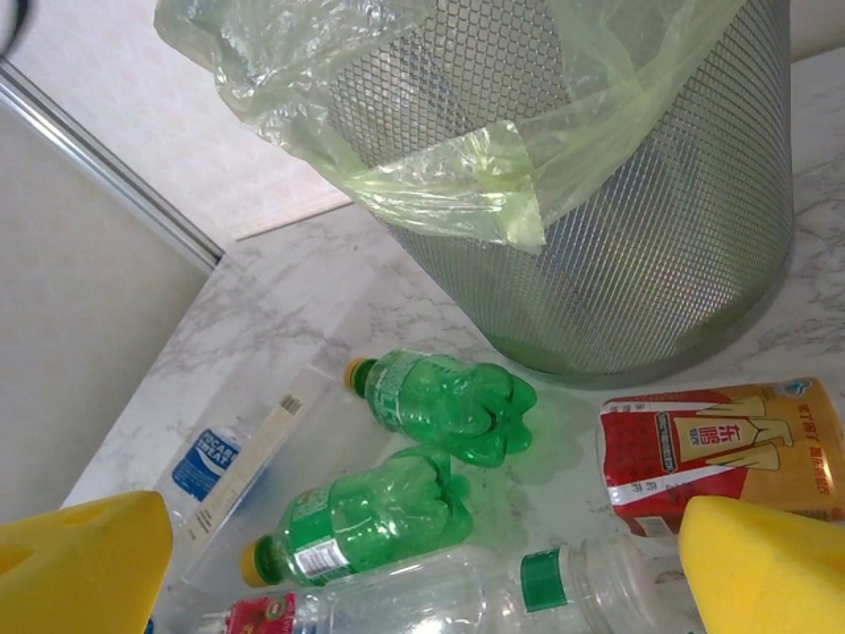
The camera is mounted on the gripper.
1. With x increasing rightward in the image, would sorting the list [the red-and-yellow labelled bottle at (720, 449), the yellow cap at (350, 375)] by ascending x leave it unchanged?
No.
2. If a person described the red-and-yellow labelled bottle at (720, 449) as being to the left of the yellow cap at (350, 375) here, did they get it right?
No.
